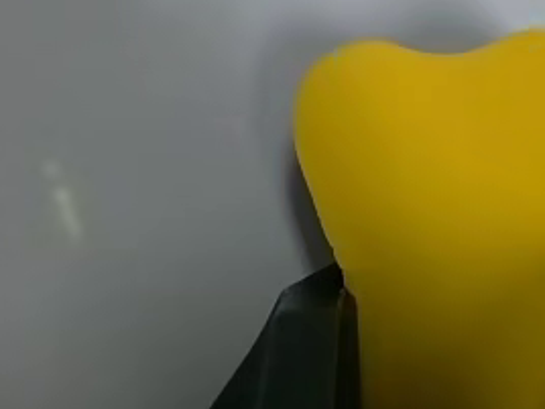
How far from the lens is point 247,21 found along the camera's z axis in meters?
0.10

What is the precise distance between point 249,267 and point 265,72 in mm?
25

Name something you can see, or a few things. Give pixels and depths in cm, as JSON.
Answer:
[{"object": "yellow eraser", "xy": [460, 318], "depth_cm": 8.2}]

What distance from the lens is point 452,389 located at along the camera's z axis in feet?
0.27

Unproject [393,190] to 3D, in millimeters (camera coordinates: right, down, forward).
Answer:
(13, -2, 84)

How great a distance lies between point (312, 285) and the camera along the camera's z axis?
8.7 centimetres

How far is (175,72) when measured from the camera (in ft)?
0.33

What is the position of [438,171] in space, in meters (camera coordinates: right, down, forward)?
(0.018, -0.003, 0.083)

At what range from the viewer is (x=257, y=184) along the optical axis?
0.335 ft

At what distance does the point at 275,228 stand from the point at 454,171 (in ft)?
0.09

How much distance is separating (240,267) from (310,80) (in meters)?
0.03

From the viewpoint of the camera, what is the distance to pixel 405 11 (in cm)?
10.3

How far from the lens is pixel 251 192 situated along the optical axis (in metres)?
0.10

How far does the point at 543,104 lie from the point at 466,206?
0.01 m

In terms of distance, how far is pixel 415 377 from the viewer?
0.272 ft
